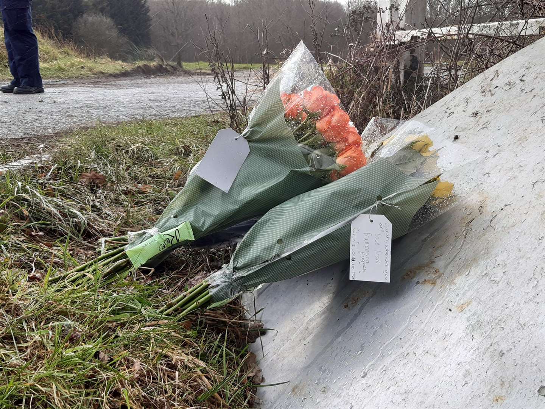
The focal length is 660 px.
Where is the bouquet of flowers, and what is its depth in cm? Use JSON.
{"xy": [263, 179], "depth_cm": 100.7}
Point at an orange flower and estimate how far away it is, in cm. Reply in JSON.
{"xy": [334, 125], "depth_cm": 99.8}
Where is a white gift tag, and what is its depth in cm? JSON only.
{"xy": [370, 248], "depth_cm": 87.1}
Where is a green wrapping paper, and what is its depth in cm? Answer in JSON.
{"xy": [319, 227], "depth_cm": 89.9}
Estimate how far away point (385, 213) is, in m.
0.878
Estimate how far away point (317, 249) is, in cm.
89.4
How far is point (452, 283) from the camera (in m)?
0.831
